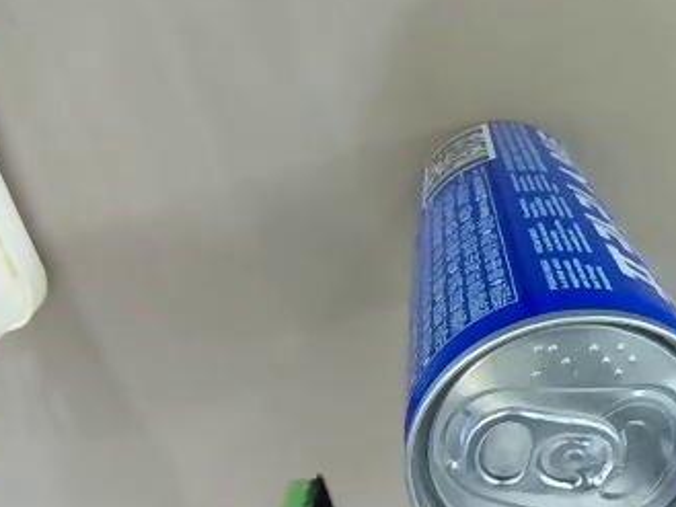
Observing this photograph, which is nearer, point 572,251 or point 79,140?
point 572,251

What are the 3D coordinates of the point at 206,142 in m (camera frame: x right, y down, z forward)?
(-0.042, -0.034, 0.229)

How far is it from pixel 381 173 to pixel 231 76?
0.055 metres

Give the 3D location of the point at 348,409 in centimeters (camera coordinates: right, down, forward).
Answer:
(0.3, 5.5, 25.9)

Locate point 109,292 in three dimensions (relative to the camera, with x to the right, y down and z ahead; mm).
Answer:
(-80, 14, 252)

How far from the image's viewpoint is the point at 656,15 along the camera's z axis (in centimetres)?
19.8

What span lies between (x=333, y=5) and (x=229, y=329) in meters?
0.113

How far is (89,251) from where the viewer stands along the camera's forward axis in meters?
0.247

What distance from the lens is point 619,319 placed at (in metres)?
0.096

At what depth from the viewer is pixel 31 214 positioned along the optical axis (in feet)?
0.802

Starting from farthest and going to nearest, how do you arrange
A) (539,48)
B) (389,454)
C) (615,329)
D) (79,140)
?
(389,454), (79,140), (539,48), (615,329)

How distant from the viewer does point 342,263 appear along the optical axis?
23.9 cm

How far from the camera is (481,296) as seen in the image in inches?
4.47

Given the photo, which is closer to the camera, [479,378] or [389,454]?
[479,378]

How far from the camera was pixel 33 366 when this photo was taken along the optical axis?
269mm

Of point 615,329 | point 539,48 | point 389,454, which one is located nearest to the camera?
point 615,329

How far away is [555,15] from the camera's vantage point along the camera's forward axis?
0.202 metres

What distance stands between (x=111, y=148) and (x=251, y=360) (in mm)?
86

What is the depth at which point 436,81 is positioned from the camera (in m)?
0.214

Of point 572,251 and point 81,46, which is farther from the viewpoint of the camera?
point 81,46

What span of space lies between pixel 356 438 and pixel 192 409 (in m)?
0.061

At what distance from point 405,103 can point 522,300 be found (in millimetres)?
122

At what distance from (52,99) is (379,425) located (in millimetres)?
158
